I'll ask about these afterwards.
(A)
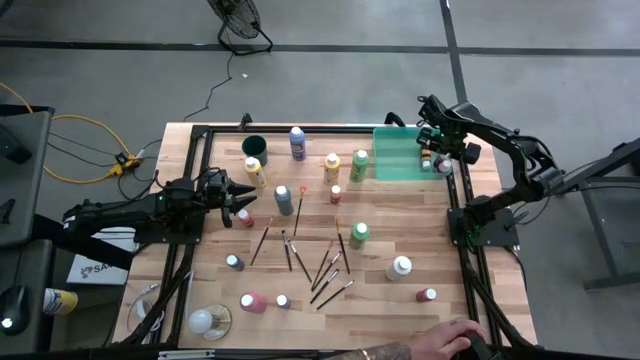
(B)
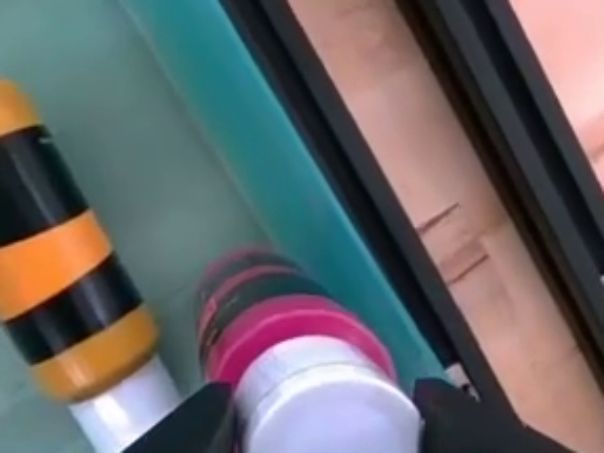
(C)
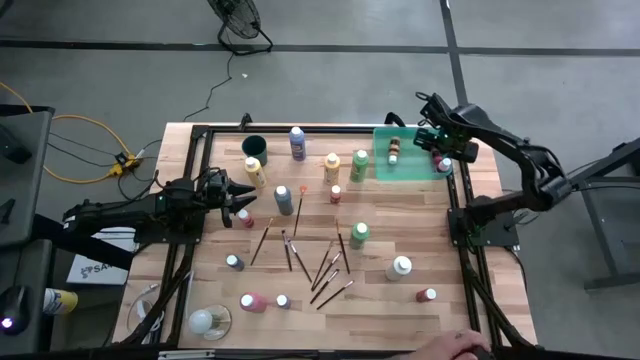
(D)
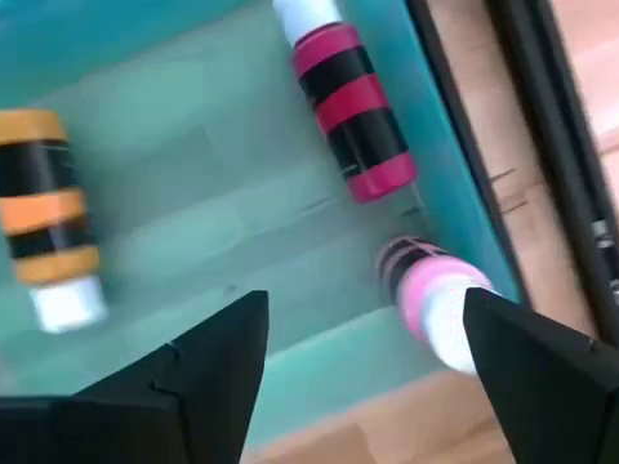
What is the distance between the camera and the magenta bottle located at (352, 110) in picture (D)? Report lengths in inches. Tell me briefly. 7.0 inches from the camera.
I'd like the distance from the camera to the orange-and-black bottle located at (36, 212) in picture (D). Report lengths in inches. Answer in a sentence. I'd estimate 7.4 inches.
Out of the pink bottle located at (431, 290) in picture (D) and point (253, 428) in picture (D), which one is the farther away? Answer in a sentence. The more distant is point (253, 428) in picture (D).
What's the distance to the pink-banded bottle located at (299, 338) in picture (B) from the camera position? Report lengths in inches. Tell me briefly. 4.2 inches.
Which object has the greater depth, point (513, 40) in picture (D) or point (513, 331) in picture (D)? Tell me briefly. point (513, 40) in picture (D)
